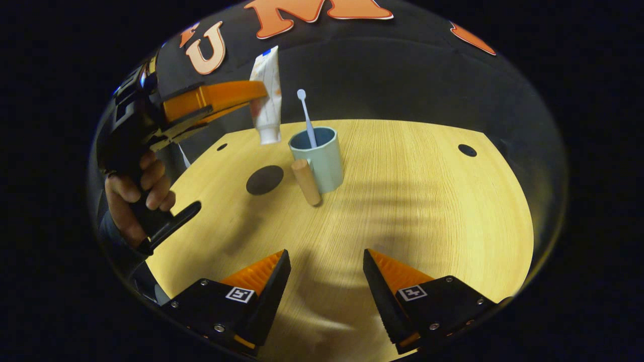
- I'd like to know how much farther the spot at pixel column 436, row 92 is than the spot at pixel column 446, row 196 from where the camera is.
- 5.8 cm
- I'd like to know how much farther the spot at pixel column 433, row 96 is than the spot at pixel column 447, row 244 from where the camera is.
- 12.8 cm
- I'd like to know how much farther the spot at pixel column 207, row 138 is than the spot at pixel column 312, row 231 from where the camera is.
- 35.1 cm
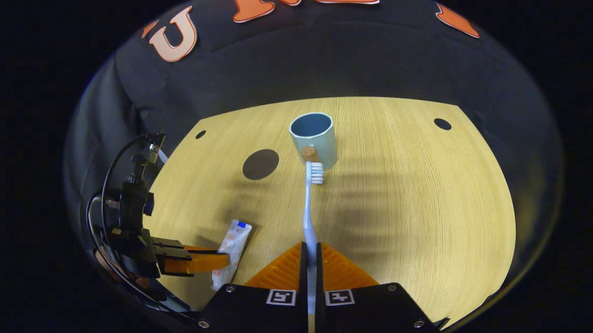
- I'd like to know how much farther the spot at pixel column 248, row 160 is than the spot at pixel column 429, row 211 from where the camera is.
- 19.3 cm
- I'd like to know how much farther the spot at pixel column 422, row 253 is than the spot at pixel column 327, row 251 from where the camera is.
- 3.7 cm
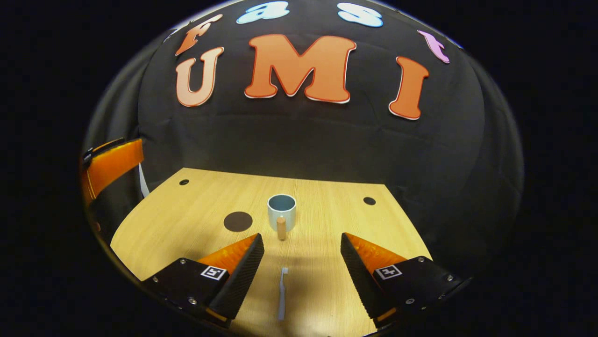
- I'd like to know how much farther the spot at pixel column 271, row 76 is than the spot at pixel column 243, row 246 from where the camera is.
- 33.0 cm
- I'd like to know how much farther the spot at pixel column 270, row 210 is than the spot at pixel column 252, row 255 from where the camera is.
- 24.7 cm
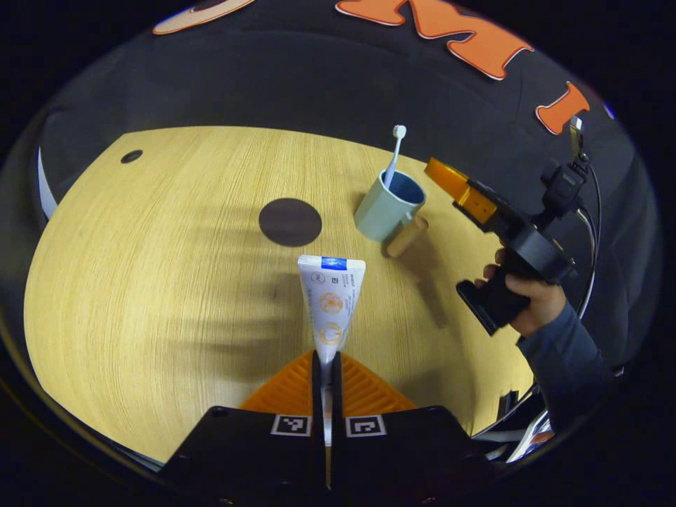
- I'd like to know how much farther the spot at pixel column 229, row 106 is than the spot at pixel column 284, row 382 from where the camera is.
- 27.5 cm
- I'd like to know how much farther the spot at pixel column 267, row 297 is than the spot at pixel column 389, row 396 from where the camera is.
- 17.3 cm
